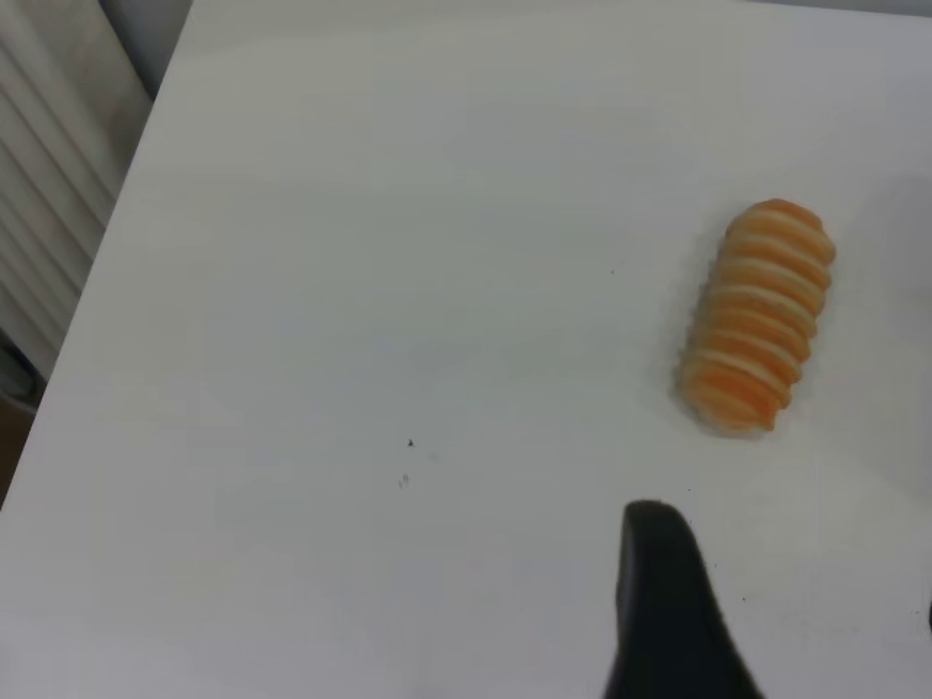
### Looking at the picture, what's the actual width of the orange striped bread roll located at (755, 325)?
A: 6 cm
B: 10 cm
A

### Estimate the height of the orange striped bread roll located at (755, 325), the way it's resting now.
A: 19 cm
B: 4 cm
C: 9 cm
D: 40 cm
B

